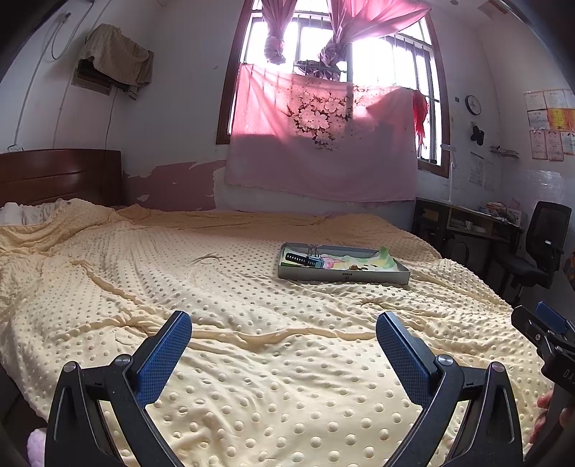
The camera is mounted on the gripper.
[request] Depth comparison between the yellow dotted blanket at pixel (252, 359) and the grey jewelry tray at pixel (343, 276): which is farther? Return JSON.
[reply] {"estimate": "grey jewelry tray"}
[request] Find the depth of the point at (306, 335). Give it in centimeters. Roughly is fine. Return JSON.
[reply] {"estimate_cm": 31}
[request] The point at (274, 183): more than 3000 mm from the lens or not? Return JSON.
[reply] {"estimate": false}
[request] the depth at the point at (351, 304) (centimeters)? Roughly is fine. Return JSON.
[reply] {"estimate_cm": 40}
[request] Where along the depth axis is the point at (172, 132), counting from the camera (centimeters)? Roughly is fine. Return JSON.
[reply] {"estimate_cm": 134}
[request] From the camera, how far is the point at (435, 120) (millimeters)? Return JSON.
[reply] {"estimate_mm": 1277}
